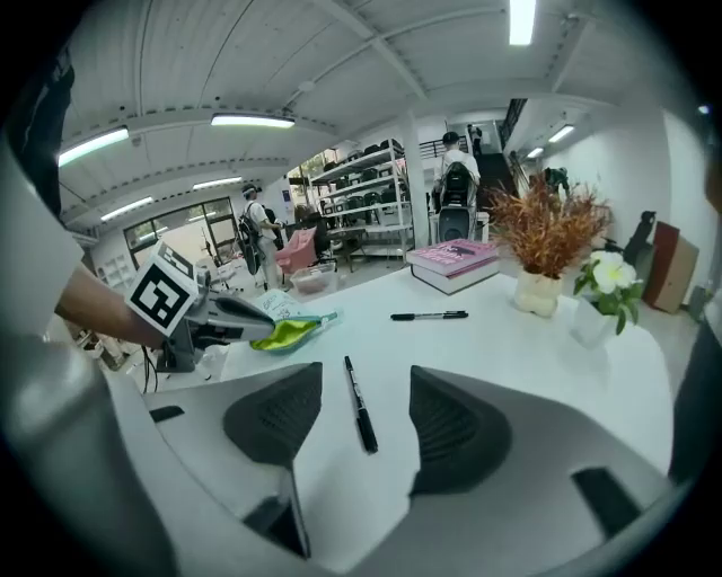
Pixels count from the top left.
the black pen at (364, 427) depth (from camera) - 0.15 m
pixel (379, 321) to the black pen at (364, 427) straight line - 0.20 m
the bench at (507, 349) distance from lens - 0.21 m
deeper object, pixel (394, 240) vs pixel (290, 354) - pixel (394, 240)
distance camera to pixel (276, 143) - 2.77 m
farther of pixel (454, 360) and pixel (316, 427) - pixel (454, 360)
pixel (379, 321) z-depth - 0.34 m
